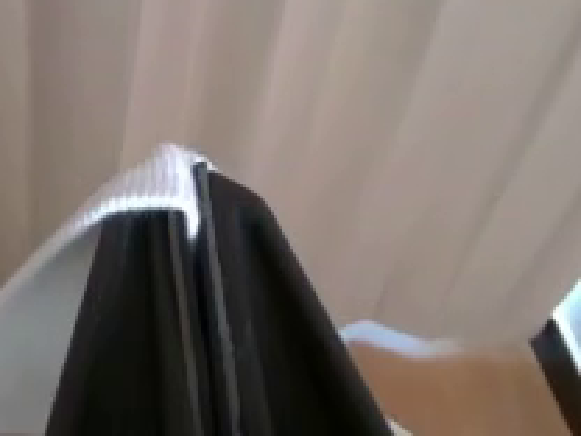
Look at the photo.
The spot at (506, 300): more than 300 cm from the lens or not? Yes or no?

no

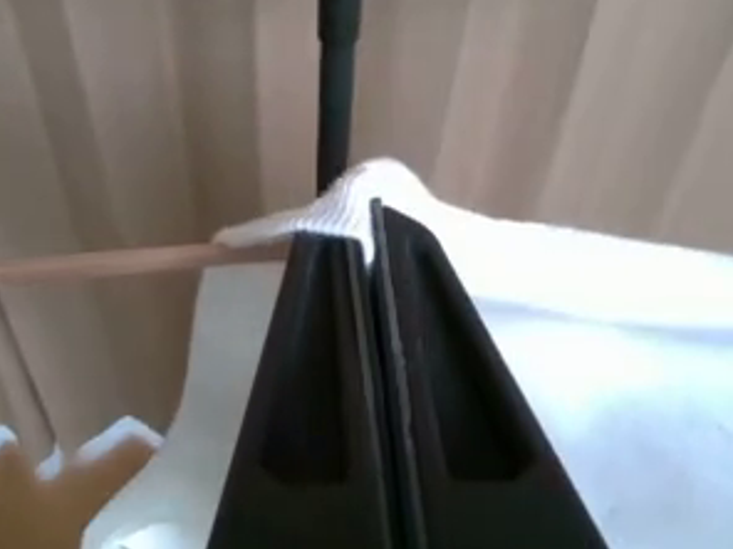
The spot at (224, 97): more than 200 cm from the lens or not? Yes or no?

no

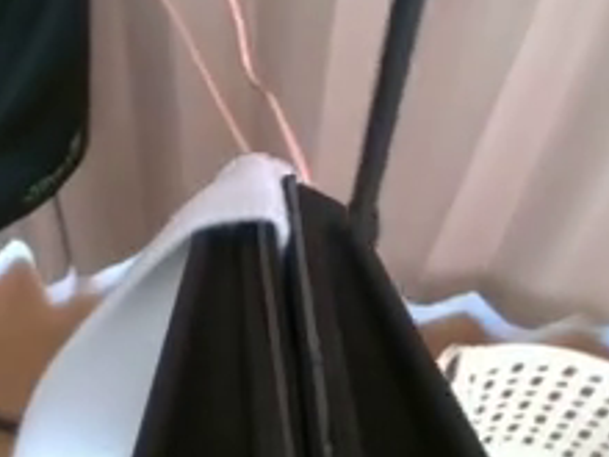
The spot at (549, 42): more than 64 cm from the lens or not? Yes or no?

yes

